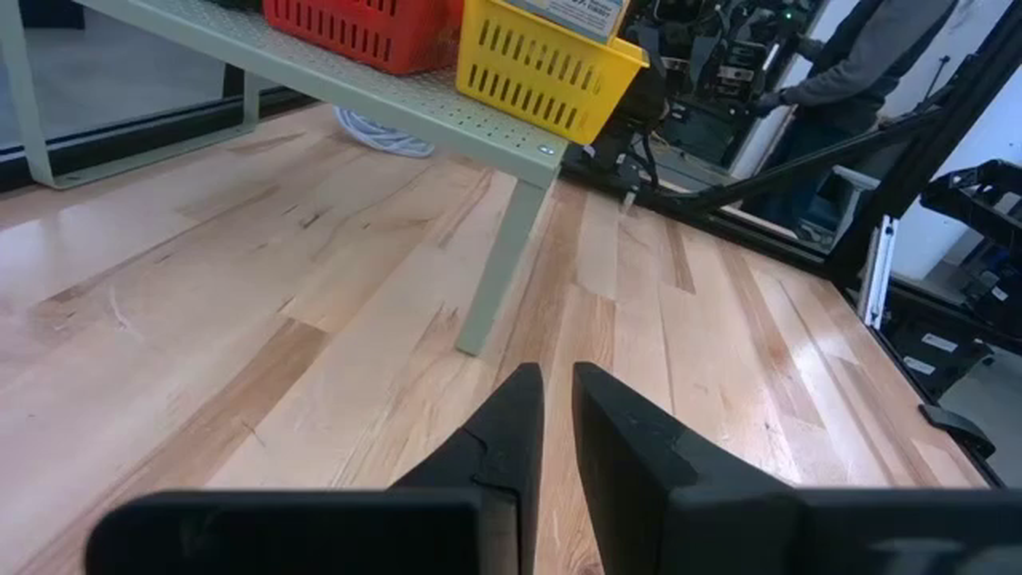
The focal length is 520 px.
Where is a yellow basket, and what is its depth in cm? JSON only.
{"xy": [537, 71], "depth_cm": 29.5}
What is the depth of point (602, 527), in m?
0.083
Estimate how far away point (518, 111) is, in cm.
31.4
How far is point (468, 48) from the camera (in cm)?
29.9
